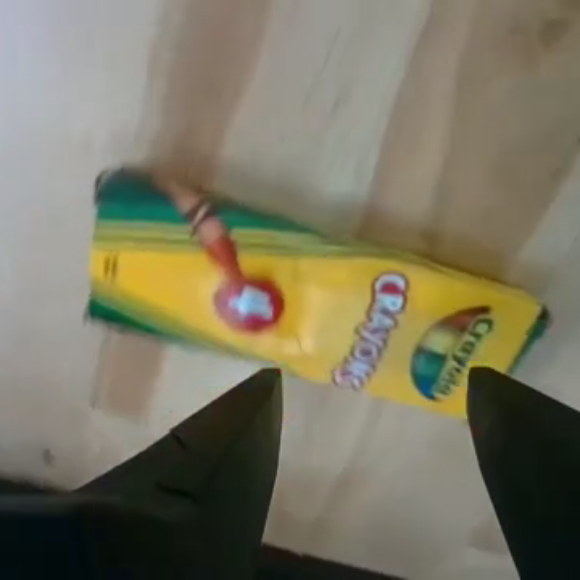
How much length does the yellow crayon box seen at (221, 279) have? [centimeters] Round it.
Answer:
10 centimeters
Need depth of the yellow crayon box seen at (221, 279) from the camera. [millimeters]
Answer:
108 millimeters
